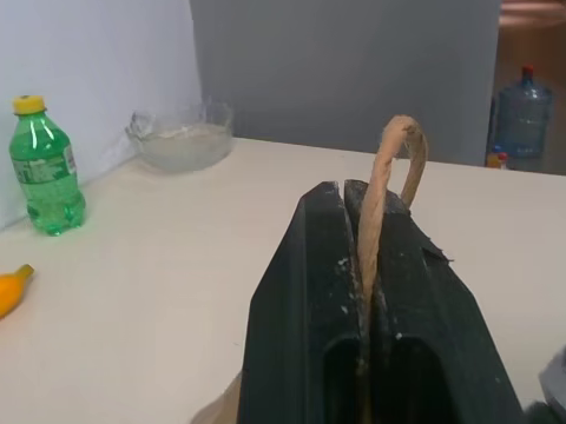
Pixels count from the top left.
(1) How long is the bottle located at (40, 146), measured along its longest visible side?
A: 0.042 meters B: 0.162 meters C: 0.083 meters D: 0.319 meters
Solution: B
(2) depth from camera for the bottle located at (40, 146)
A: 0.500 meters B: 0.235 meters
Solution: A
